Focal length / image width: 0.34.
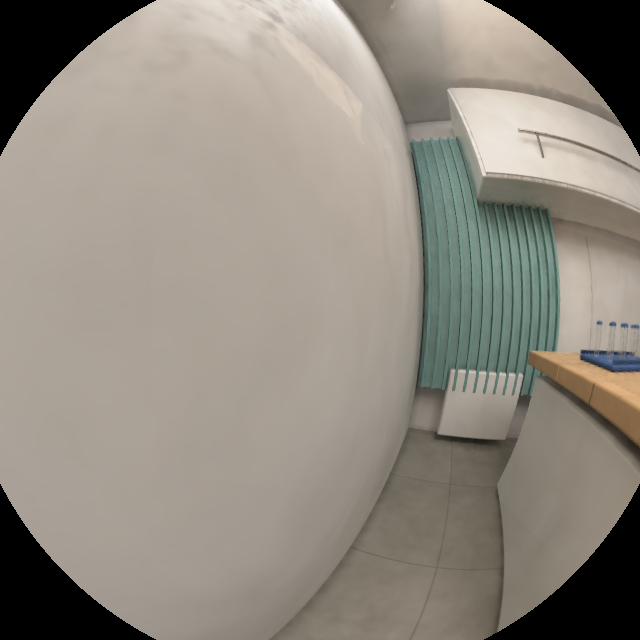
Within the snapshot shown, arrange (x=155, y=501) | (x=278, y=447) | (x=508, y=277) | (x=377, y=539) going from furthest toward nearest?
1. (x=508, y=277)
2. (x=377, y=539)
3. (x=278, y=447)
4. (x=155, y=501)

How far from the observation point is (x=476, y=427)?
1.170m

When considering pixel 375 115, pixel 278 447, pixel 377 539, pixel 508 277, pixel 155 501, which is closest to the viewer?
pixel 155 501

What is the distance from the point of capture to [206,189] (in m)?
0.104

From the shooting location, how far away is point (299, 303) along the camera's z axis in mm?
198

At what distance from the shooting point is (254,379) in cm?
15.4

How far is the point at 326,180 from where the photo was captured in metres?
0.225

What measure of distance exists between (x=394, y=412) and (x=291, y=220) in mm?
792

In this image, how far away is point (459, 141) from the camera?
109.5 centimetres

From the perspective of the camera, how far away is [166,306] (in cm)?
9.5

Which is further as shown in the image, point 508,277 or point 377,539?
point 508,277

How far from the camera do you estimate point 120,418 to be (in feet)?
0.223

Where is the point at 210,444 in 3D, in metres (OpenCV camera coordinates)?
(-0.074, 0.084, 0.117)

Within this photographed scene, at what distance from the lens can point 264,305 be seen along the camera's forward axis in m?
0.160

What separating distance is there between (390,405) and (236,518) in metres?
0.617

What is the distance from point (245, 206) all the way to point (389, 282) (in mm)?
431

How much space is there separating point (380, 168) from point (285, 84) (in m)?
0.386

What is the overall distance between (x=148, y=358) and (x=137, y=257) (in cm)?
5.1

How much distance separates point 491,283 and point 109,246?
5.615ft

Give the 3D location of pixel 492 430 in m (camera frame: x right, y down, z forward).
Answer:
(1.280, 0.820, 1.097)

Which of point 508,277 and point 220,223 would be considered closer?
point 220,223

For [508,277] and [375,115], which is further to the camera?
[508,277]

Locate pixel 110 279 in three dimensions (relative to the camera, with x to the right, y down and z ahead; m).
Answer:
(-0.098, -0.019, 0.066)
